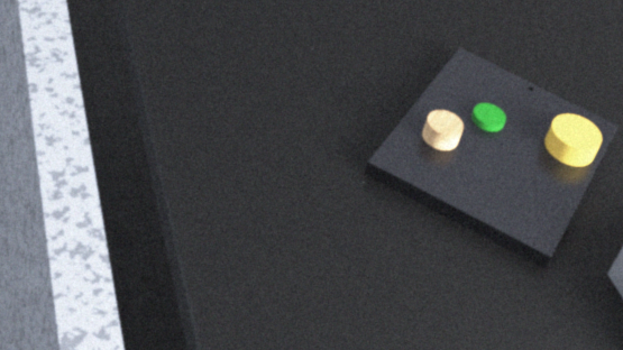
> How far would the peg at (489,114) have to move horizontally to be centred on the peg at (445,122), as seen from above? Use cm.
5.7 centimetres
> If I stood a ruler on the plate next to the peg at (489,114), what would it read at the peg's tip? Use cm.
0.7 centimetres
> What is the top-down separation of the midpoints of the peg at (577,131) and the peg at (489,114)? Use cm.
7.7 centimetres
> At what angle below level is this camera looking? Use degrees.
43°
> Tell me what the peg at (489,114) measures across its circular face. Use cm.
3.0 centimetres
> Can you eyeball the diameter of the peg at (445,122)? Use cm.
3.1 centimetres
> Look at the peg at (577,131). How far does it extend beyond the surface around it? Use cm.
2.0 centimetres
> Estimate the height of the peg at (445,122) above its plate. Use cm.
1.7 centimetres
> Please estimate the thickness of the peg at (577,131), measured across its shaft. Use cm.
4.6 centimetres
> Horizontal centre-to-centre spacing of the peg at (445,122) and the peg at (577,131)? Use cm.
12.1 centimetres
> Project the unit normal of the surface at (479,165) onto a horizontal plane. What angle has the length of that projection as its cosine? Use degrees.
90°
